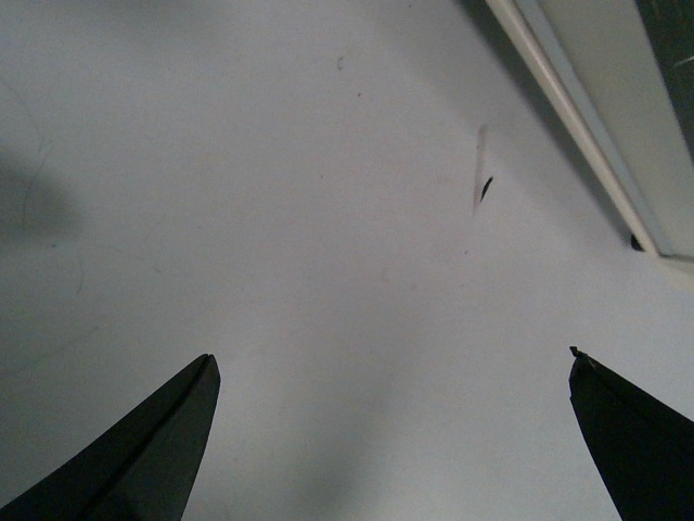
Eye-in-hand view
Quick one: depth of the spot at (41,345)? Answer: 11.3 cm from the camera.
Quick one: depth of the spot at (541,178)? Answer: 24.2 cm from the camera.
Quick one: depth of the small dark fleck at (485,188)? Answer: 21.3 cm from the camera.
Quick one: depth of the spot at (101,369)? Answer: 12.2 cm from the camera.
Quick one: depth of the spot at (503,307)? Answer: 24.0 cm from the camera.
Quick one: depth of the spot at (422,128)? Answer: 18.2 cm from the camera.
